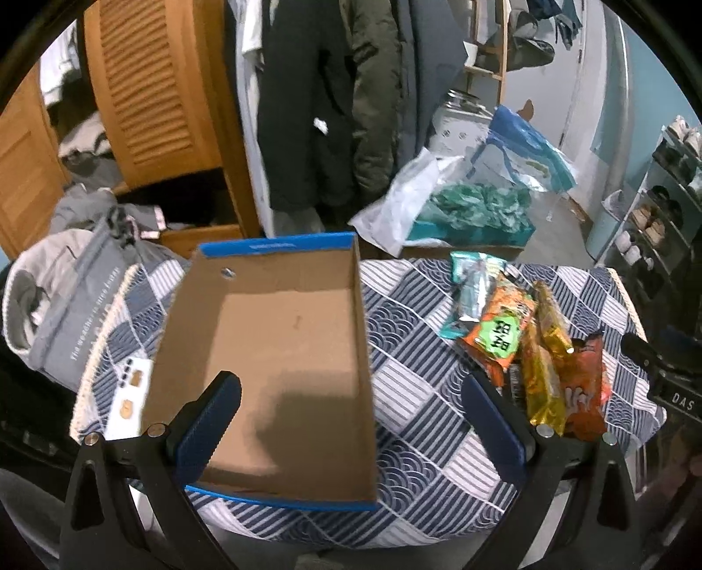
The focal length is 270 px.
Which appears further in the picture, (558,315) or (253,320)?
(253,320)

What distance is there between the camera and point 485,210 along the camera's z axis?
45.0 cm

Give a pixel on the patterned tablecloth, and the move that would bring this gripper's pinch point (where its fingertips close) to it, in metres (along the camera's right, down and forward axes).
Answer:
[417, 395], offset (0.083, 0.086, 0.172)

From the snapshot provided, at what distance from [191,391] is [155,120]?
0.68 metres

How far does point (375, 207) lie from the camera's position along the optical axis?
56.3 centimetres

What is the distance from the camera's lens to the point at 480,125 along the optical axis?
1.936 ft

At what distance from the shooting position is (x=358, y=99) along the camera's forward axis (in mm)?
430

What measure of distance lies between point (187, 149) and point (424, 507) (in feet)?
2.82

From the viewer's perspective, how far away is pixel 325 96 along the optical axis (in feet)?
1.49

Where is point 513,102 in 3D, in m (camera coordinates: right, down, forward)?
(0.977, -1.148, 1.063)

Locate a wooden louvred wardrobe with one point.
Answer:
[149, 88]

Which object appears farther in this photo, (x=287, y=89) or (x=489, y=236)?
(x=489, y=236)

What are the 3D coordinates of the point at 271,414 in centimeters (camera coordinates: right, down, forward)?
(-9.5, 14.7, 29.9)

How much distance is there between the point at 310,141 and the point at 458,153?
45.0 centimetres

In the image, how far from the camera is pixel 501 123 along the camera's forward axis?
386 mm

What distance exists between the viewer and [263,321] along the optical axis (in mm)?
385

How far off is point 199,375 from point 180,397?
5.6 centimetres

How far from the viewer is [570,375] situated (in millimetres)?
238

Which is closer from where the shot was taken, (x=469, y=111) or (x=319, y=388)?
(x=319, y=388)

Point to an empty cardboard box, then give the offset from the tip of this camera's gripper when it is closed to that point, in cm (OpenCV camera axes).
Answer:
(281,351), offset (-9.2, 4.2, 22.5)

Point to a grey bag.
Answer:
[75, 307]
